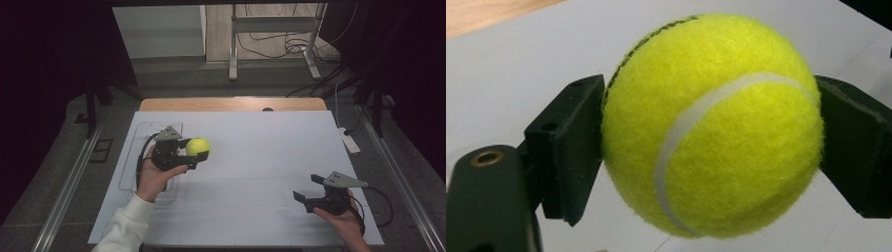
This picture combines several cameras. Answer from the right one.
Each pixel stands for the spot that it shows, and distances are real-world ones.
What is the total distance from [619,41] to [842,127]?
0.999ft

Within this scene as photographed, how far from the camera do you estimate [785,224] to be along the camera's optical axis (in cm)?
25.2

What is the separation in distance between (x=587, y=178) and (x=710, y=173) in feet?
0.124

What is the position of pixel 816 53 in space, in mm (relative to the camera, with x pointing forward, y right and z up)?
(400, 201, 99)

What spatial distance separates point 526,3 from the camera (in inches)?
16.00

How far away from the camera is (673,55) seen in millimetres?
79

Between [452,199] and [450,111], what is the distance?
25.2 centimetres

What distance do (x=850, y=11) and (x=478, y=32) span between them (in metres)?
0.534

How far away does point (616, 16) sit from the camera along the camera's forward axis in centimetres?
37.9

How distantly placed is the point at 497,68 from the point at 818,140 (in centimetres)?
31.0

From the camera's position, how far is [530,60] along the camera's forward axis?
1.039 feet

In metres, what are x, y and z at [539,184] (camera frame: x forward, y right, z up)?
(0.080, -0.033, -0.015)

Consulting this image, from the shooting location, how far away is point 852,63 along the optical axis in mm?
400

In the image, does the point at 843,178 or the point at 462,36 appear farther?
the point at 462,36

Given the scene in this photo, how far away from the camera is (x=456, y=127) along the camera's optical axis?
261mm

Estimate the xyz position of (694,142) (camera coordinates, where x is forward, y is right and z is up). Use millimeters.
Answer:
(74, 6, -4)

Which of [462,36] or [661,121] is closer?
[661,121]

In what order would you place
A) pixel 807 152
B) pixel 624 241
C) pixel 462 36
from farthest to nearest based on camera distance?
pixel 462 36, pixel 624 241, pixel 807 152

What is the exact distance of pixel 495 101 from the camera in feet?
0.923

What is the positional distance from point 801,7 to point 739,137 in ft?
1.555

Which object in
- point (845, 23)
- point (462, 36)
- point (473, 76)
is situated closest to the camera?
point (473, 76)

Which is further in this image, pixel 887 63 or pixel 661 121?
pixel 887 63

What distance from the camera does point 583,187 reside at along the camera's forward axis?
8.8 cm
